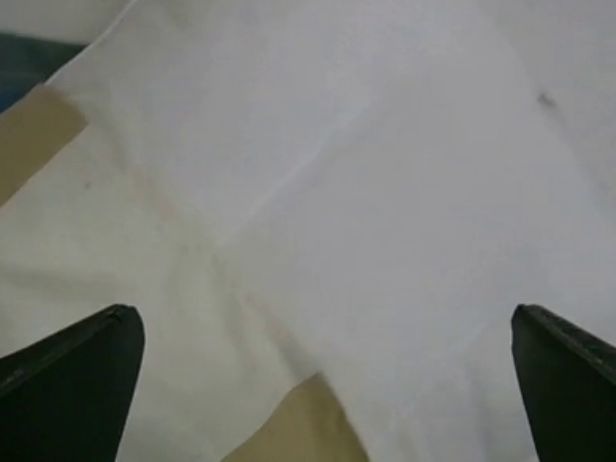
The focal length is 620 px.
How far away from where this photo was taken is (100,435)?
126mm

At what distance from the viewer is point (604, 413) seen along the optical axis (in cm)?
9.3

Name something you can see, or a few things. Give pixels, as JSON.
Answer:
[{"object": "bare pillow", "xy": [377, 177]}]

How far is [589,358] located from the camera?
0.329 ft

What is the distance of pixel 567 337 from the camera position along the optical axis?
11.2cm

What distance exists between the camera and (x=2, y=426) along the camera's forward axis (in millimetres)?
91
